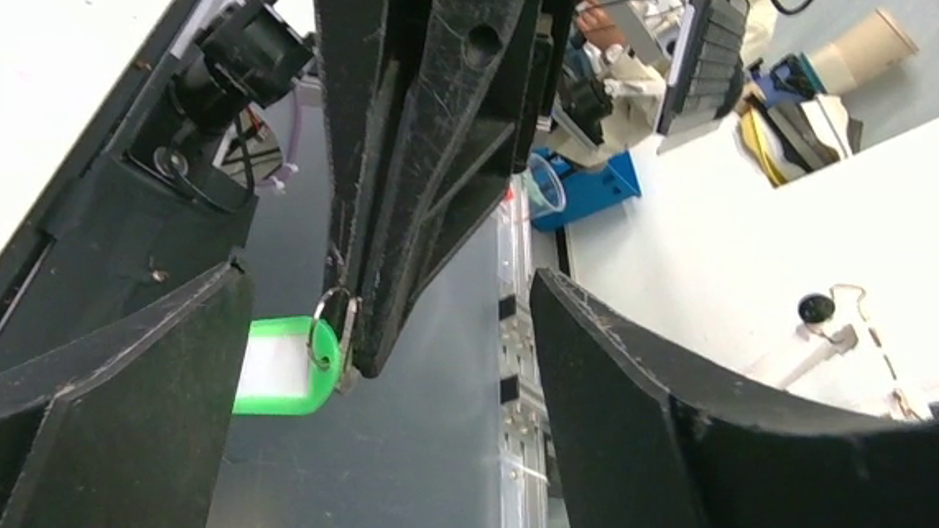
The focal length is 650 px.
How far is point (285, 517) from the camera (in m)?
0.486
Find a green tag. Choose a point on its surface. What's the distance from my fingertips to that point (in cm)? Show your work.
Where the fingertips would meet: pixel (387, 277), depth: about 14.9 cm
Green tag: pixel (293, 367), depth: about 15.0 cm
Ahead = object depth - fingertip depth = 15.0 - 14.9 = 0.1 cm
Right of the fingertips: about -2.2 cm
Down from the fingertips: about 2.1 cm
Total distance = sqrt(ahead^2 + right^2 + down^2) = sqrt(0.1^2 + (-2.2)^2 + 2.1^2) = 3.0 cm
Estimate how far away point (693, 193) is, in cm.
262.0
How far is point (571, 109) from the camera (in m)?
1.482
